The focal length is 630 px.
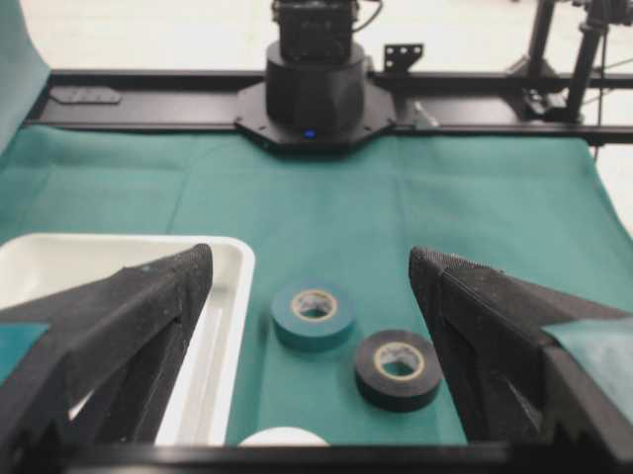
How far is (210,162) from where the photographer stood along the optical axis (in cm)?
74.1

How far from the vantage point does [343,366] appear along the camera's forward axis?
19.45 inches

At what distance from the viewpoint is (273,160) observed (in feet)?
2.449

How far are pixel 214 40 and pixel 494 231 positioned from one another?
221.7 cm

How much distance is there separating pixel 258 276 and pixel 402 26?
7.780ft

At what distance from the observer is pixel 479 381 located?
13.2 centimetres

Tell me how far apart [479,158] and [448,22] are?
2.215m

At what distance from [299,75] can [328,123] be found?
0.070 meters

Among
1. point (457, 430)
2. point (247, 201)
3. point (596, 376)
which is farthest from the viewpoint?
point (247, 201)

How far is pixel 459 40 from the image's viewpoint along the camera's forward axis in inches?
101.36

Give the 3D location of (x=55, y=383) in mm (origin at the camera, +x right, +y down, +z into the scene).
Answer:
(-36, 22, 89)

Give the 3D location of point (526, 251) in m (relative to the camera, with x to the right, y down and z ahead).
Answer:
(0.212, 0.018, 0.612)

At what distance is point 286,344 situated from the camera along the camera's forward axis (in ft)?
1.678

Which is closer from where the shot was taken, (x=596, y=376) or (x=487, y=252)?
(x=596, y=376)

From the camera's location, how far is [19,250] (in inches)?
21.64

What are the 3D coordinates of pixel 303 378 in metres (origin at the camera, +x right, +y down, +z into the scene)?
(-0.004, 0.113, 0.484)

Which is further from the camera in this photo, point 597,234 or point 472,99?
point 472,99

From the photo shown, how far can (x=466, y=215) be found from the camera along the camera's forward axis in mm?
660

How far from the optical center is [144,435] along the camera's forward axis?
12.4 centimetres

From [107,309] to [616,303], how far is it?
0.542 meters

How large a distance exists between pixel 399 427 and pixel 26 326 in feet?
1.269

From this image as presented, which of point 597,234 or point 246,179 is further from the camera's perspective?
point 246,179

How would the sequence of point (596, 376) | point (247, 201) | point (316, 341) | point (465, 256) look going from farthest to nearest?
point (247, 201) → point (465, 256) → point (316, 341) → point (596, 376)
